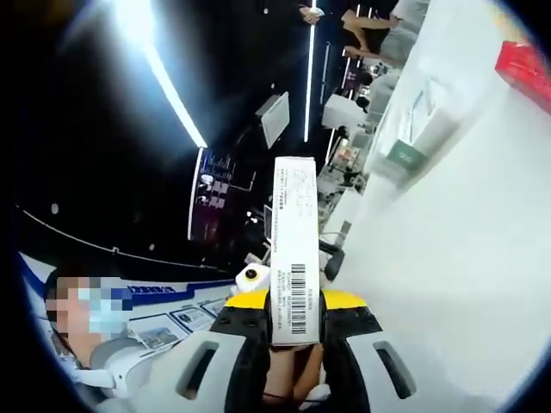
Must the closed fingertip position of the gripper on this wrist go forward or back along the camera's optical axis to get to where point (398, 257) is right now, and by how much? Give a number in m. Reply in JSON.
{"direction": "forward", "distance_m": 0.071}

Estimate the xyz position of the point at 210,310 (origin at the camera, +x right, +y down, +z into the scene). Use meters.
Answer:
(-1.176, 1.417, 2.075)

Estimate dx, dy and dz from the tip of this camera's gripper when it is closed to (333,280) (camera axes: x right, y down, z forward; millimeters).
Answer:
(105, 155, 376)

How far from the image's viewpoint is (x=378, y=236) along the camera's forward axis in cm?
31.7

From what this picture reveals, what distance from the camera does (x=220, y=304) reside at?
248.7 cm

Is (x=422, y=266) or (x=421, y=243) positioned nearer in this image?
(x=422, y=266)

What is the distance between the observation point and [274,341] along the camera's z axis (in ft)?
0.28

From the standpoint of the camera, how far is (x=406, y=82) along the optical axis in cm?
50.9

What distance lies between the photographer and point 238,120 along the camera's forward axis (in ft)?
8.81

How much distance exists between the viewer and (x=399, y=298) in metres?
0.15

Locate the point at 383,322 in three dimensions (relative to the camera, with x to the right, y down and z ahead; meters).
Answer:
(0.095, 0.120, 0.150)

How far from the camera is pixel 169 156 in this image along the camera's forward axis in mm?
1848

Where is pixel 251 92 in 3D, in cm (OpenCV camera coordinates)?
(-71.7, -197.0, 255.6)

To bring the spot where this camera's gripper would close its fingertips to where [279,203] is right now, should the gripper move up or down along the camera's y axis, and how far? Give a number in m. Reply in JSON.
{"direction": "up", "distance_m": 0.059}

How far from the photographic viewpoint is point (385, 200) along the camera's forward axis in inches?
14.36

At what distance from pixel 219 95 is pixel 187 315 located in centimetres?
290.5

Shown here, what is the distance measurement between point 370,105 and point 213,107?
7.195 ft

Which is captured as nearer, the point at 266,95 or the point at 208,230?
the point at 208,230

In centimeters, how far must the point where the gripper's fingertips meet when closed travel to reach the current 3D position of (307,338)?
4.6

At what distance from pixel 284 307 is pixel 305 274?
0.02 meters

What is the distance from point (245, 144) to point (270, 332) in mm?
3448

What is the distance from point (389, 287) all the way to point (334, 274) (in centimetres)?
32.8

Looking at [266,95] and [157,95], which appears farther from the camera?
[266,95]

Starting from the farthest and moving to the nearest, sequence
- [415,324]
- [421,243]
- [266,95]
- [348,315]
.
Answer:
[266,95]
[421,243]
[415,324]
[348,315]

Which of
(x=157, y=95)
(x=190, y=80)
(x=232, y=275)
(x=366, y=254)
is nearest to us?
(x=366, y=254)

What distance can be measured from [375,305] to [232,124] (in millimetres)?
3060

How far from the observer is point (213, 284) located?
3.24m
